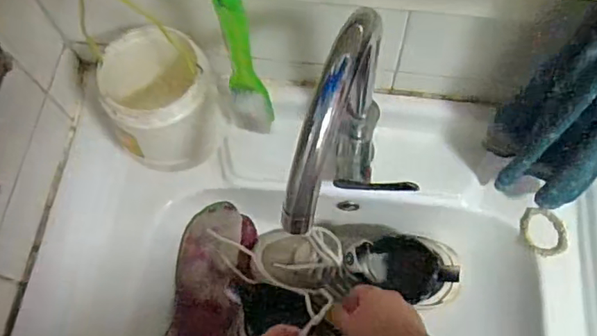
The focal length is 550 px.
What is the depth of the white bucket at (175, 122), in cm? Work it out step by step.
Opposite edges: (155, 27), (155, 169)
True span ≈ 15.3 cm
Span in pixels = 169 - 27 = 142 px
Distance = focal length × true span / span in pixels = 550 × 15.3 / 142 = 59.3 cm
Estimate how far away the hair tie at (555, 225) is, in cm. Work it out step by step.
Opposite edges: (543, 209), (543, 257)
True span ≈ 6.0 cm
Span in pixels = 257 - 209 = 48 px
Distance = focal length × true span / span in pixels = 550 × 6.0 / 48 = 68.8 cm
